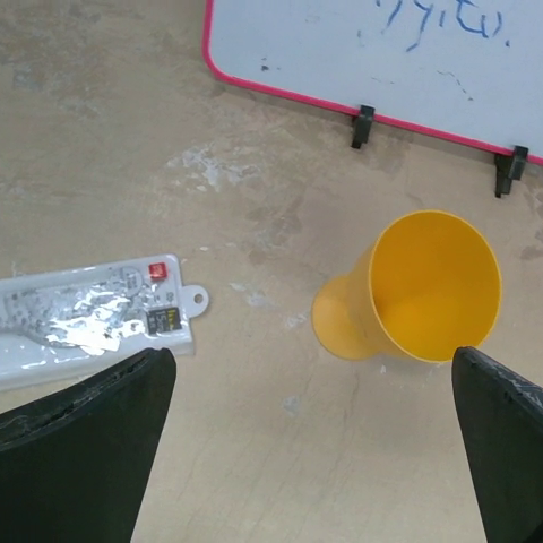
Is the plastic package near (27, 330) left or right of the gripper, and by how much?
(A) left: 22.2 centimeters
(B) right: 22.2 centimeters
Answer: A
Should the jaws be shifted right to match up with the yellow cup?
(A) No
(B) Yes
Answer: B
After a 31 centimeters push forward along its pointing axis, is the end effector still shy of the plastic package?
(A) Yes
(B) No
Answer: B
